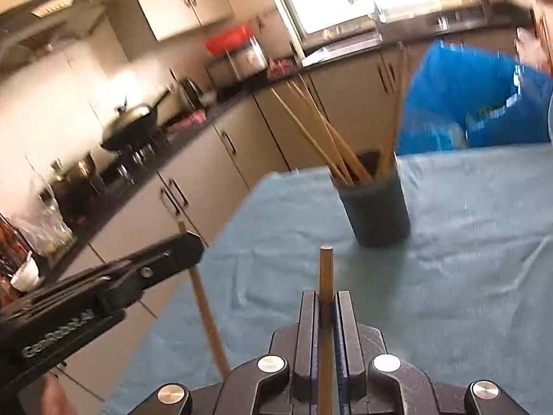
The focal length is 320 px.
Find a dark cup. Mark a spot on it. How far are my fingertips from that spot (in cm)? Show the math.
Where the fingertips would meet: at (323, 306), depth ≈ 12.9 cm
Dark cup: at (376, 210), depth ≈ 36.2 cm
Ahead = object depth - fingertip depth = 36.2 - 12.9 = 23.3 cm
Right of the fingertips ≈ 6.3 cm
Down from the fingertips ≈ -4.5 cm
Straight-line distance = √(ahead² + right² + down²) = √(23.3² + 6.3² + (-4.5)²) = 24.6 cm
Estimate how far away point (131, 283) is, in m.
0.119
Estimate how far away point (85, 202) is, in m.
0.996
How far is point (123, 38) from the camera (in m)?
1.337
